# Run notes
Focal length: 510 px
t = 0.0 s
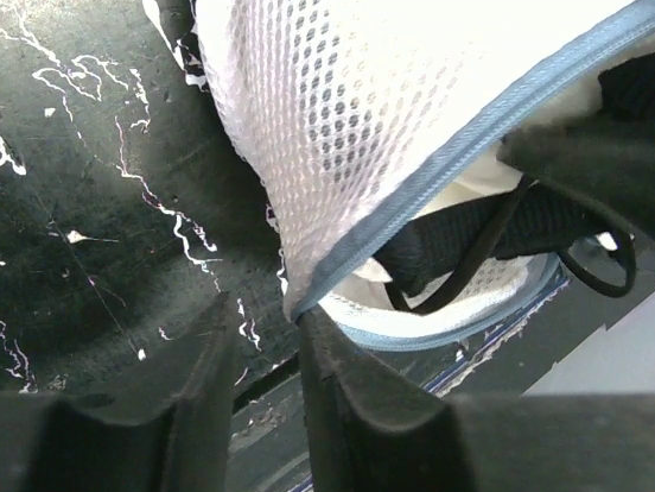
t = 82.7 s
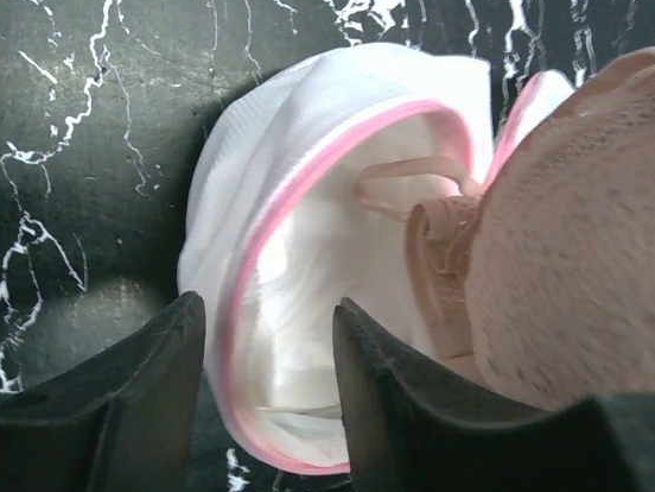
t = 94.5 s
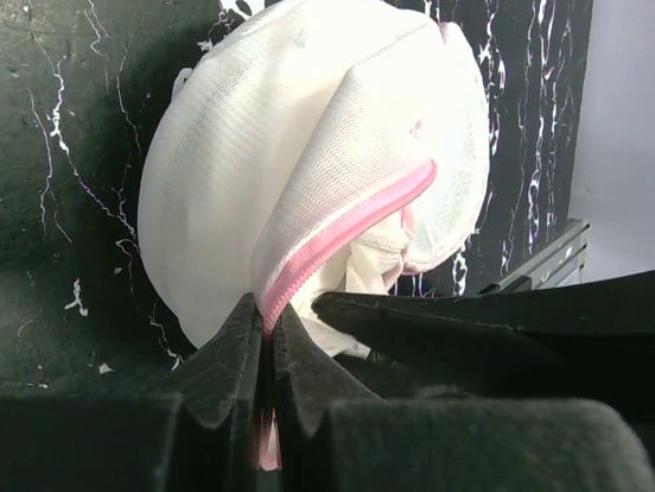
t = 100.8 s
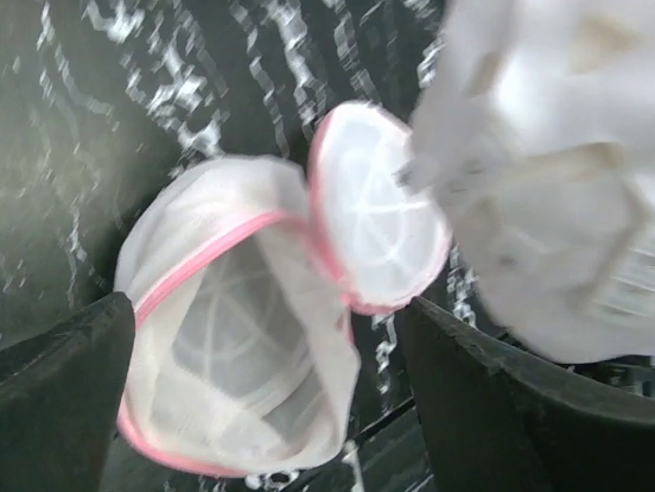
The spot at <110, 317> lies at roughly 125 millimetres from the camera.
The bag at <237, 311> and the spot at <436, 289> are 212 millimetres apart.
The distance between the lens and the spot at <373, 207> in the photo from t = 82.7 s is 228 millimetres.
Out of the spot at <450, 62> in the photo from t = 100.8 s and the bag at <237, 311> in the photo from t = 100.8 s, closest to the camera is the spot at <450, 62> in the photo from t = 100.8 s.
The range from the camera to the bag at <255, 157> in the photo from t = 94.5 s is 152 millimetres.
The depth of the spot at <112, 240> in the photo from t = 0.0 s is 179 millimetres.
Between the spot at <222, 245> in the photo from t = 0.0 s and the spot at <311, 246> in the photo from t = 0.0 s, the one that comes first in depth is the spot at <311, 246> in the photo from t = 0.0 s.
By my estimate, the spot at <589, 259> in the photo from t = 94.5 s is 725 millimetres from the camera.
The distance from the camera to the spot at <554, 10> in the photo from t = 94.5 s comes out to 502 millimetres.
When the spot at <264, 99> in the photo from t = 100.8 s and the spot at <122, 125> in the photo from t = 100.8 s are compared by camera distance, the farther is the spot at <264, 99> in the photo from t = 100.8 s.
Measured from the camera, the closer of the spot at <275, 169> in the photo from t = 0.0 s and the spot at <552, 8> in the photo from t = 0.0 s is the spot at <552, 8> in the photo from t = 0.0 s.
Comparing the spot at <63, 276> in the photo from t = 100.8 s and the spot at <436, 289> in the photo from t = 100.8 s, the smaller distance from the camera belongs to the spot at <63, 276> in the photo from t = 100.8 s.
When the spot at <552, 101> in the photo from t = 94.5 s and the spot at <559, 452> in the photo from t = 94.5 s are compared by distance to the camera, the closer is the spot at <559, 452> in the photo from t = 94.5 s.
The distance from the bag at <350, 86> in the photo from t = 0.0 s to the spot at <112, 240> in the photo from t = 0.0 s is 109 millimetres.
